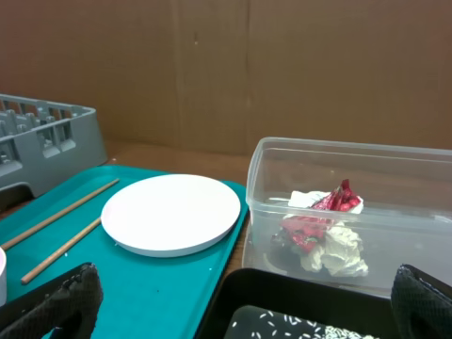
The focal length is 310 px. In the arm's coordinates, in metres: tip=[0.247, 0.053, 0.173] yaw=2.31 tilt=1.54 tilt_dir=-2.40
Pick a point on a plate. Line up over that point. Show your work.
Plate: at (170, 213)
Spot straight below the gripper: below the image
Offset right in the image ~ -0.102 m
Offset up in the image ~ 0.290 m
Image right, in the arm's axes = (cos(yaw), sin(yaw)) = (cos(2.31), sin(2.31)) = (-0.674, 0.739)
Image up, in the arm's axes = (-sin(yaw), cos(yaw)) = (-0.739, -0.674)
Move = offset right * image right + offset up * image up = -0.102 * (-0.674, 0.739) + 0.290 * (-0.739, -0.674) = (-0.146, -0.271) m
New position = tip + move = (0.247, 0.053) + (-0.146, -0.271) = (0.101, -0.218) m
Length of the move = sqrt((-0.146)**2 + (-0.271)**2) = 0.308 m
Already lined up (within 0.02 m)? 0.308 >= 0.02, so no
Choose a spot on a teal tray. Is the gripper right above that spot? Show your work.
Teal tray: at (158, 288)
Spot straight below the gripper: below the image
Offset right in the image ~ -0.086 m
Offset up in the image ~ 0.160 m
Image right, in the arm's axes = (cos(yaw), sin(yaw)) = (cos(2.31), sin(2.31)) = (-0.674, 0.739)
Image up, in the arm's axes = (-sin(yaw), cos(yaw)) = (-0.739, -0.674)
Move = offset right * image right + offset up * image up = -0.086 * (-0.674, 0.739) + 0.160 * (-0.739, -0.674) = (-0.060, -0.171) m
New position = tip + move = (0.247, 0.053) + (-0.060, -0.171) = (0.187, -0.118) m
Length of the move = sqrt((-0.060)**2 + (-0.171)**2) = 0.181 m
Lined up (within 0.02 m)? 0.181 >= 0.02, so no
